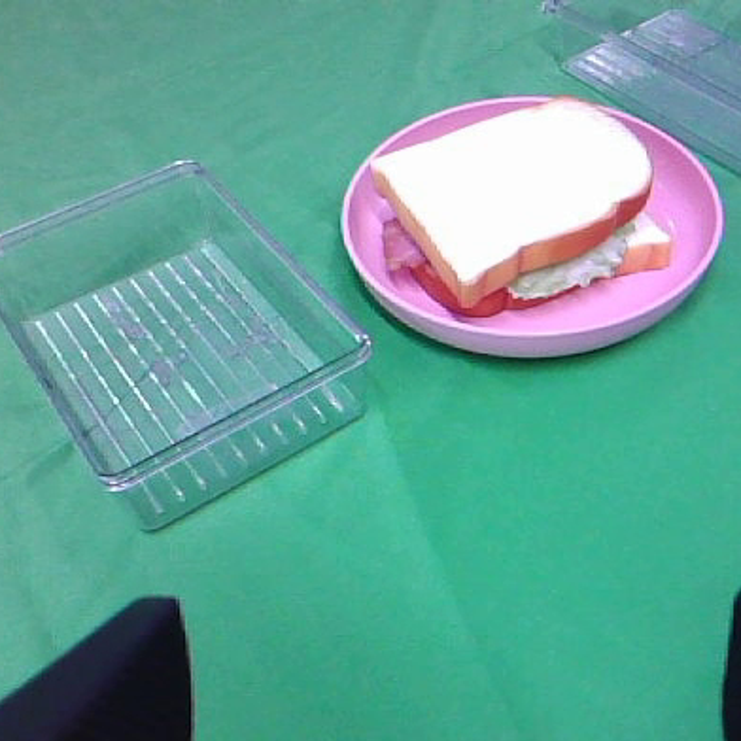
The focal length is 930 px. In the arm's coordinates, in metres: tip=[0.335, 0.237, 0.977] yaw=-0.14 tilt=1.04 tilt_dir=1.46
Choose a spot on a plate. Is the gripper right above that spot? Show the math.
Plate: at (602, 312)
Spot straight below the gripper: below the picture
Gap right in the picture: about 0.074 m
Gap up in the picture: about 0.304 m
Picture right, in the arm's axes = (cos(yaw), sin(yaw)) = (cos(-0.14), sin(-0.14)) = (0.990, -0.140)
Picture up, in the arm's axes = (-sin(yaw), cos(yaw)) = (0.140, 0.990)
Move = gap right * picture right + gap up * picture up = 0.074 * (0.990, -0.140) + 0.304 * (0.140, 0.990) = (0.116, 0.291) m
Target = tip + move = (0.335, 0.237) + (0.116, 0.291) = (0.451, 0.528) m
Length of the move = sqrt(0.116^2 + 0.291^2) = 0.313 m
Lined up (within 0.02 m)? 0.313 >= 0.02, so no
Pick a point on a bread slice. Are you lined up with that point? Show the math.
Bread slice: at (515, 193)
Spot straight below the gripper: below the picture
Gap right in the picture: about 0.027 m
Gap up in the picture: about 0.345 m
Picture right, in the arm's axes = (cos(yaw), sin(yaw)) = (cos(-0.14), sin(-0.14)) = (0.990, -0.140)
Picture up, in the arm's axes = (-sin(yaw), cos(yaw)) = (0.140, 0.990)
Move = gap right * picture right + gap up * picture up = 0.027 * (0.990, -0.140) + 0.345 * (0.140, 0.990) = (0.075, 0.338) m
Target = tip + move = (0.335, 0.237) + (0.075, 0.338) = (0.410, 0.575) m
Length of the move = sqrt(0.075^2 + 0.338^2) = 0.346 m
Lined up (within 0.02 m)? 0.346 >= 0.02, so no
